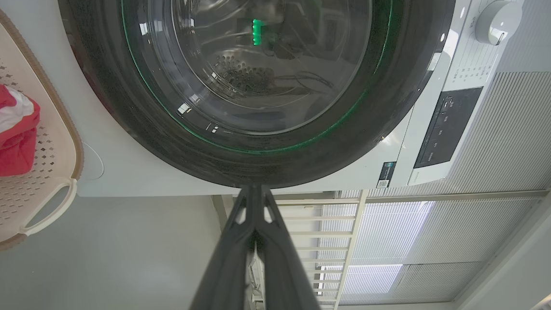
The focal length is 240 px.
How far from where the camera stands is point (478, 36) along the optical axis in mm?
362

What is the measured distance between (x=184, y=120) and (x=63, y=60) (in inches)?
8.02

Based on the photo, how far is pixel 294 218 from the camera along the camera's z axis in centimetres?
182.2

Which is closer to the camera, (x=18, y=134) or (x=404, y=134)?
(x=18, y=134)

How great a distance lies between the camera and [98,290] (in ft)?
1.86

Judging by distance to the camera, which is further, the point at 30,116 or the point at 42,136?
the point at 42,136

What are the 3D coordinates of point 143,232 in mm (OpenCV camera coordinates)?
(-467, 277, 798)

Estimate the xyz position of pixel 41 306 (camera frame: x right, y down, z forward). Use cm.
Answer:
(-47.4, 30.6, 41.3)

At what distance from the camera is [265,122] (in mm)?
410

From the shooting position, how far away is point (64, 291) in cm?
47.2

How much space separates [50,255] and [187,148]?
40.5cm

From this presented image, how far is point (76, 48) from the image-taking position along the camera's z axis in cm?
30.0

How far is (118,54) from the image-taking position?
308 mm

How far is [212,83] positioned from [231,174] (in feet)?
0.52

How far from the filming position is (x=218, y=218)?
169.3 centimetres

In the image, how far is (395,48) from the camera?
31.4cm

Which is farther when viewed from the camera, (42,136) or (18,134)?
(42,136)

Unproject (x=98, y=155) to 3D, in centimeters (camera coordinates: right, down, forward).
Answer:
(-34.7, 0.0, 44.0)

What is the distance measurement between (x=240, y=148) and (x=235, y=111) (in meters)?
0.07

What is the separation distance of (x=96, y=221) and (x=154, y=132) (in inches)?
16.53

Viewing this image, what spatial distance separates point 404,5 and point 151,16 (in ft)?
1.09
